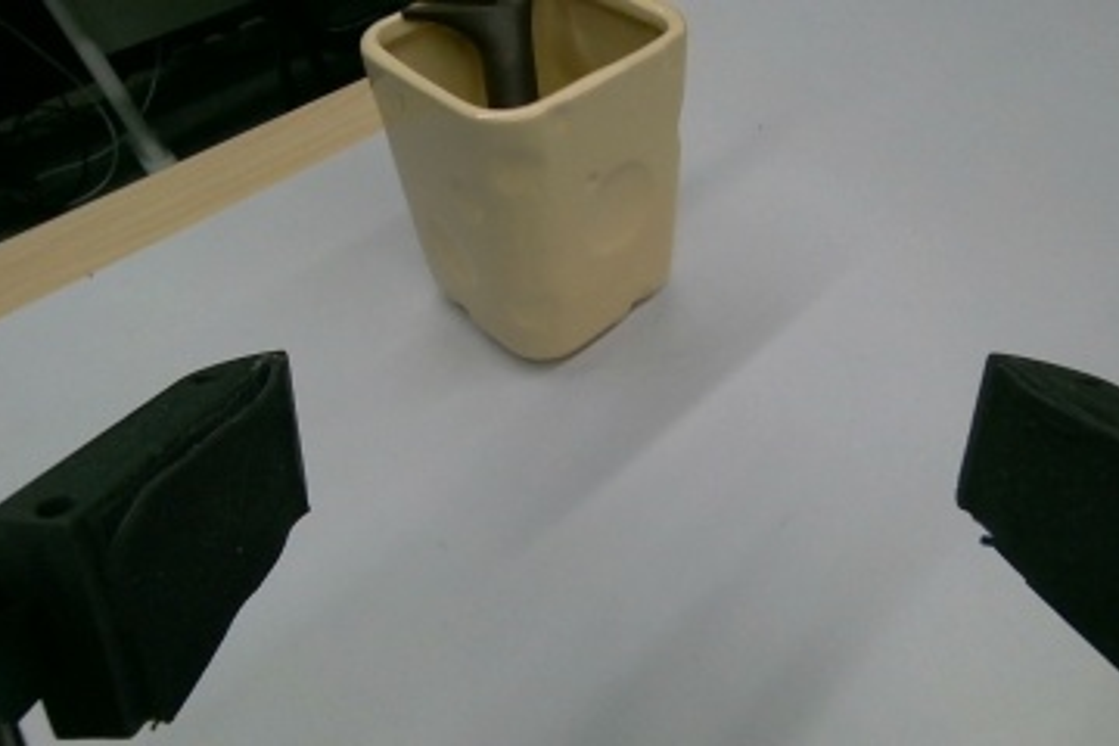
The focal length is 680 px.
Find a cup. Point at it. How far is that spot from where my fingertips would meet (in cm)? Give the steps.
Where the fingertips would meet: pixel (644, 385), depth ~ 11.2 cm
Cup: pixel (542, 178), depth ~ 19.3 cm
Forward = object depth - fingertip depth = 19.3 - 11.2 = 8.1 cm
Right of the fingertips ~ -2.2 cm
Down from the fingertips ~ -5.8 cm
Total distance = sqrt(forward**2 + right**2 + down**2) = sqrt(8.1**2 + (-2.2)**2 + (-5.8)**2) = 10.2 cm
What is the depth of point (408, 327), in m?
0.280
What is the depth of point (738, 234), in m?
0.304
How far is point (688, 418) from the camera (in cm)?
24.5
